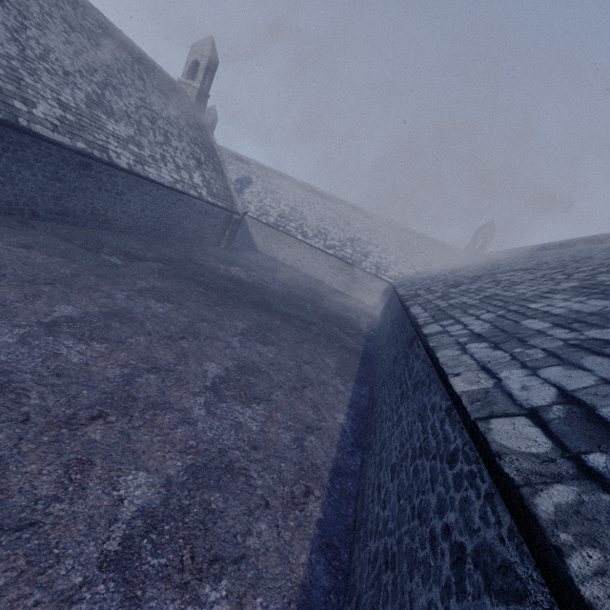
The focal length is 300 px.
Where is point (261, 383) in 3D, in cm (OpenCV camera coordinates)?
(-103, 187, 725)

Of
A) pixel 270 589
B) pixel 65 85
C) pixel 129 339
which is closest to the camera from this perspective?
pixel 270 589

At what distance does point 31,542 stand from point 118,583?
889 mm

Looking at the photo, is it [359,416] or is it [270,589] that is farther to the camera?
[359,416]

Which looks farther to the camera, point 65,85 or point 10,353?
point 65,85

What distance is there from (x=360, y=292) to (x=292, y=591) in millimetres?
27967

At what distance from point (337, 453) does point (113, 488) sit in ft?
12.7

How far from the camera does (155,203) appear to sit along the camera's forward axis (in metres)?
15.6

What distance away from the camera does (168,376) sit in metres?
5.98

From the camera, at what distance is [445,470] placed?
2773mm

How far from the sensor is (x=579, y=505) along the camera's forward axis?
1.38 meters

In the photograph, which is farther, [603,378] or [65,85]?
[65,85]

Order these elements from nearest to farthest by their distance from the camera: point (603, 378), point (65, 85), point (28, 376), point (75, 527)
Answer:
point (603, 378) → point (75, 527) → point (28, 376) → point (65, 85)

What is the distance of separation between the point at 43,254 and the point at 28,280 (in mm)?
2163

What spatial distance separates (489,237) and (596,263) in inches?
1154

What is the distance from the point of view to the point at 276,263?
94.2 feet

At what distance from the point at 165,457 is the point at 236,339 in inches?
189

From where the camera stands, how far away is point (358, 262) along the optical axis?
30375 mm

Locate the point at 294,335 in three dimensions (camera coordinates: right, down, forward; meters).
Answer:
(-0.38, 1.15, 11.65)

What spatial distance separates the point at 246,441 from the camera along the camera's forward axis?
206 inches

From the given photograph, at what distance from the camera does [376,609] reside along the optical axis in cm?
272

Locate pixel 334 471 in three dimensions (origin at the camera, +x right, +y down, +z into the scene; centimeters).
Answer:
(53, 301, 551)

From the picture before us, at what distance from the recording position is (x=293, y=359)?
9375mm
